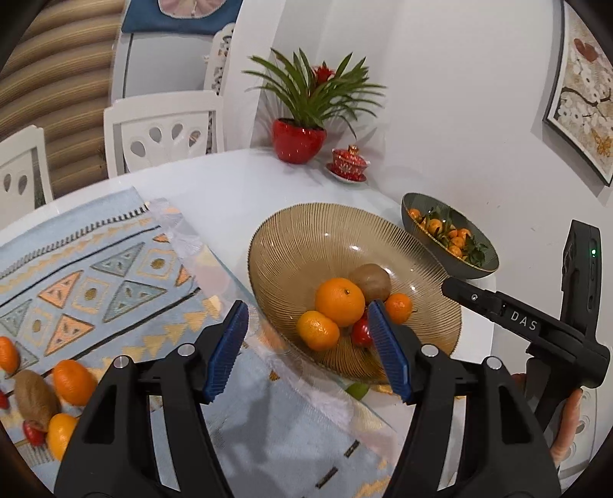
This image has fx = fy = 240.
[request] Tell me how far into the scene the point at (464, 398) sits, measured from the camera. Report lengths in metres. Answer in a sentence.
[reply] The camera is separated from the point at (464, 398) by 0.216 m.
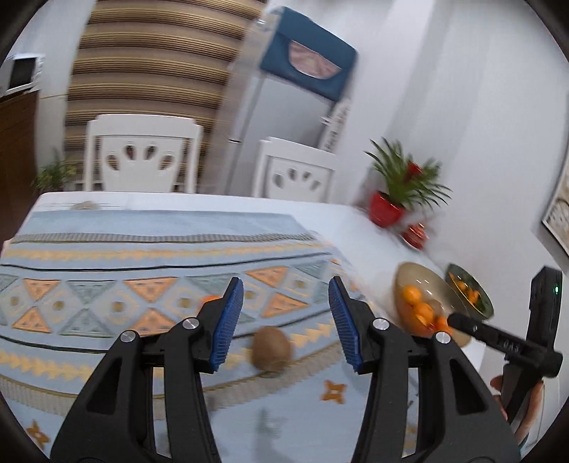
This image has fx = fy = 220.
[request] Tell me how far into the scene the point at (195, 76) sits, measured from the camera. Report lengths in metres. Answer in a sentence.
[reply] The camera is separated from the point at (195, 76) by 1.228 m.
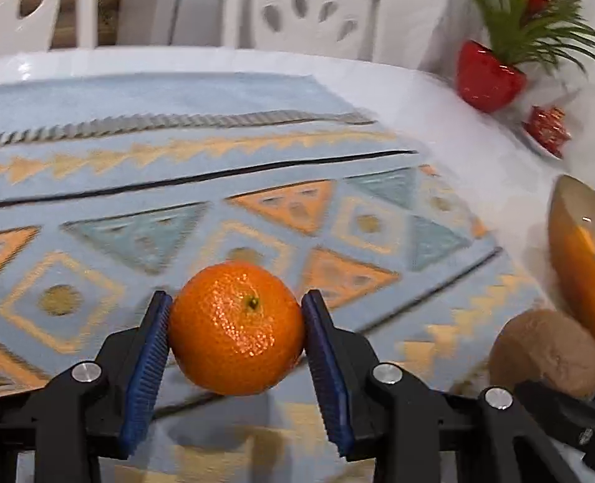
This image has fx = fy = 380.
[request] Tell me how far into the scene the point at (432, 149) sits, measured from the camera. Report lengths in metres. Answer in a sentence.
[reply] The camera is separated from the point at (432, 149) by 0.445 m.
